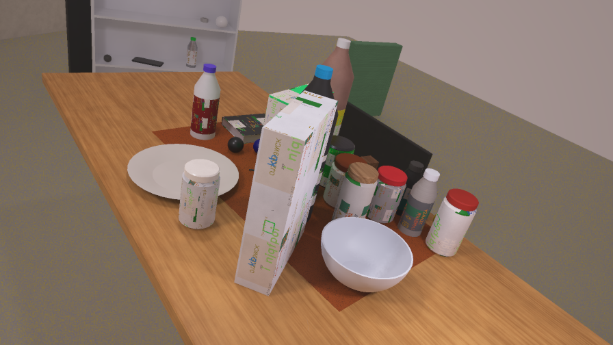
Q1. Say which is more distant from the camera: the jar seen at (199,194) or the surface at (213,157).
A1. surface at (213,157)

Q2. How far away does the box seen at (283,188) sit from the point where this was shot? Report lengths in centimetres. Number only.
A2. 59.8

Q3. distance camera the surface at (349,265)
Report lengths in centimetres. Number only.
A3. 79.3

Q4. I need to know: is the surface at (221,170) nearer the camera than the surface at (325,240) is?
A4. no

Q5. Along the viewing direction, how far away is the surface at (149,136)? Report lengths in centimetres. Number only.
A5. 105.5

